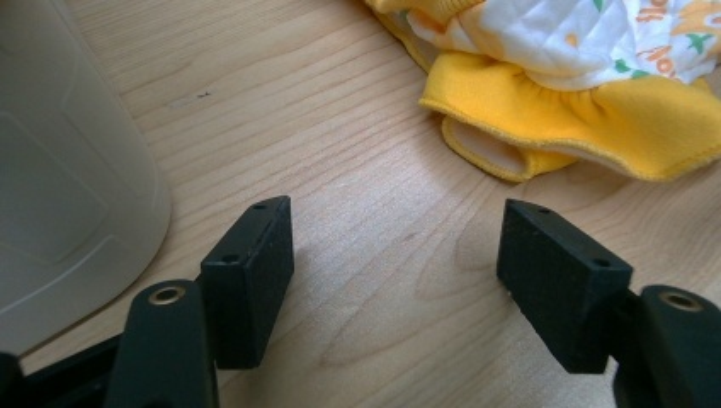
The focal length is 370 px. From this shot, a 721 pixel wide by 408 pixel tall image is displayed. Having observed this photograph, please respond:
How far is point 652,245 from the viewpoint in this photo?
0.111m

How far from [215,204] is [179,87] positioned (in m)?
0.058

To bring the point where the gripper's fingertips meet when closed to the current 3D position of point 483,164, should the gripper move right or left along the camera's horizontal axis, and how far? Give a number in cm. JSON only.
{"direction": "right", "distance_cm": 3.1}

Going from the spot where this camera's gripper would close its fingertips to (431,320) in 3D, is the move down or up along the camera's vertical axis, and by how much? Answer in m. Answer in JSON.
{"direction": "down", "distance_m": 0.024}

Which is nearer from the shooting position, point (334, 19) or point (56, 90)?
point (56, 90)

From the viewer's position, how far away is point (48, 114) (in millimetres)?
64

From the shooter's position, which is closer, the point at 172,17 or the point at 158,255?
the point at 158,255

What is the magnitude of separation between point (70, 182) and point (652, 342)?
0.342 ft

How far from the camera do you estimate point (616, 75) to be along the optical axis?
11.2cm

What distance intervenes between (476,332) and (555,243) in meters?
0.039

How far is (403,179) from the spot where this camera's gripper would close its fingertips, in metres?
0.019

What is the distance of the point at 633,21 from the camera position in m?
0.140

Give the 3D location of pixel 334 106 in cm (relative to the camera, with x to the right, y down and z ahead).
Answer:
(-1.0, -3.7, 13.9)

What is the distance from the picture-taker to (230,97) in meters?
0.141

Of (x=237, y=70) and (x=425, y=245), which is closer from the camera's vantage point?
(x=425, y=245)

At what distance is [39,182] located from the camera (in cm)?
6.6

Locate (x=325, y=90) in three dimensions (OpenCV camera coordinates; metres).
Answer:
(-0.014, -0.044, 0.143)

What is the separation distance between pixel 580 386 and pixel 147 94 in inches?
6.72

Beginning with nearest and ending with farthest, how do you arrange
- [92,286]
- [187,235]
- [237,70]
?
[92,286], [187,235], [237,70]

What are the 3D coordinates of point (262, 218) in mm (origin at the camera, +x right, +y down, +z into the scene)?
(-21, 3, 81)

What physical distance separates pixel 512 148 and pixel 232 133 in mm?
96

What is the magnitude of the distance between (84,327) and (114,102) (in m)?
0.059

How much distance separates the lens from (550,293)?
7.3 cm

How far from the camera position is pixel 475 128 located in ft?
0.399

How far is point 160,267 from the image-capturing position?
0.106 metres

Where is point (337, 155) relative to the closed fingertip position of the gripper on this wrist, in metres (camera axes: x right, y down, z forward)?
(-0.018, -0.024, 0.014)

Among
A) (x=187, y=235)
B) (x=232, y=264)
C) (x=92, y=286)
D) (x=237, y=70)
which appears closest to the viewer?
(x=232, y=264)
